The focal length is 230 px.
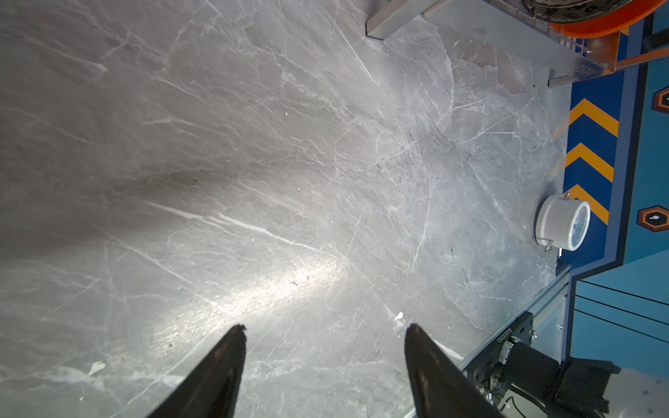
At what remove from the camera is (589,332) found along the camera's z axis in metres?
0.54

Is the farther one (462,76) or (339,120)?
(462,76)

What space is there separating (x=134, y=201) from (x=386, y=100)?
8.00 inches

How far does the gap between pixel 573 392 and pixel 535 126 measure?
14.08 inches

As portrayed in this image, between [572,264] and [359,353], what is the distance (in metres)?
0.62

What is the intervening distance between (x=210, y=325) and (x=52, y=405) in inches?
3.10

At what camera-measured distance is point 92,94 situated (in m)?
0.12

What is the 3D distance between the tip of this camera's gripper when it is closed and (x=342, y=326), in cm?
13.6

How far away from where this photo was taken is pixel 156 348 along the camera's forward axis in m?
0.14

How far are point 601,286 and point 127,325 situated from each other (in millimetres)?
815

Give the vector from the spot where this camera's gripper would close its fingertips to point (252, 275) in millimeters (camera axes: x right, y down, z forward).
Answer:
(-54, -3, 75)

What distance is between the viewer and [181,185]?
143 millimetres

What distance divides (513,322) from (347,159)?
44.8 cm

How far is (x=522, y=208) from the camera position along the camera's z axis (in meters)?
0.39

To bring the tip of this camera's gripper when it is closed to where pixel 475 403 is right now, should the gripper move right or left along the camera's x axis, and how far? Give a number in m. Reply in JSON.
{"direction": "right", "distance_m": 0.037}

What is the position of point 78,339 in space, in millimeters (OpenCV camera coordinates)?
(-134, 68, 127)

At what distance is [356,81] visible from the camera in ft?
0.65

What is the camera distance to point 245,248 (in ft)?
0.55

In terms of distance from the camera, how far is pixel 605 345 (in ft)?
1.73

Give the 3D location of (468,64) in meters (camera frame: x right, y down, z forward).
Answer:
(0.164, -0.153, 0.271)

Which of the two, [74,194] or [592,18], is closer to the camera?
[74,194]

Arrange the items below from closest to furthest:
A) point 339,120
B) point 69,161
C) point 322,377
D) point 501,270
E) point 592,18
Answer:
1. point 69,161
2. point 339,120
3. point 322,377
4. point 592,18
5. point 501,270

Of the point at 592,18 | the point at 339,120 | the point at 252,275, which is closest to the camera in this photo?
the point at 252,275

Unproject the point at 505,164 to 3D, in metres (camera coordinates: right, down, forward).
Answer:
(0.260, -0.056, 0.341)

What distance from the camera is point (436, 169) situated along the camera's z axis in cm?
26.2

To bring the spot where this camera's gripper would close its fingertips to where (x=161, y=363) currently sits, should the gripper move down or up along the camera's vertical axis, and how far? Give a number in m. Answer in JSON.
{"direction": "down", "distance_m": 0.043}
